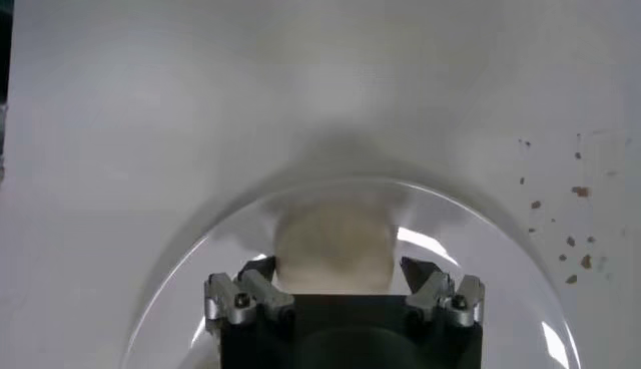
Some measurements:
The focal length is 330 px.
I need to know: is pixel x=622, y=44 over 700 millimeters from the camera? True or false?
false
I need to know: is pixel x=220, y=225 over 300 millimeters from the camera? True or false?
false
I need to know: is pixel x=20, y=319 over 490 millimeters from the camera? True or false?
false
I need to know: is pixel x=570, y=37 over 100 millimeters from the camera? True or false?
true
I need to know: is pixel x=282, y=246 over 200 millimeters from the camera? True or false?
true
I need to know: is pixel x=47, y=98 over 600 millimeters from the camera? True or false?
false
